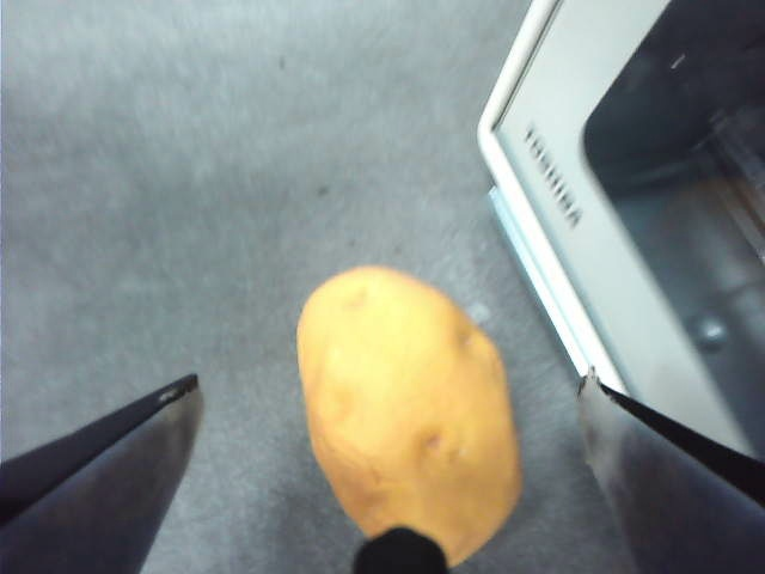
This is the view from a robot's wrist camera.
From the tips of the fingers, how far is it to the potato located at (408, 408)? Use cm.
It's 0.9 centimeters.
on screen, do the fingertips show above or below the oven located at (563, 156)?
The fingertips appear below the oven located at (563, 156) in the shot.
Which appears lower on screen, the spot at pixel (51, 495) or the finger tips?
In the photo, the spot at pixel (51, 495) appears lower than the finger tips.
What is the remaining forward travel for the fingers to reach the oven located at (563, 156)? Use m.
Approx. 0.061 meters.
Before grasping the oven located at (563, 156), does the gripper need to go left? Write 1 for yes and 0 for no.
0
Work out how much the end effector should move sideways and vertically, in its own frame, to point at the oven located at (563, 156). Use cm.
You'd move 5.5 centimeters right and 4.8 centimeters up.
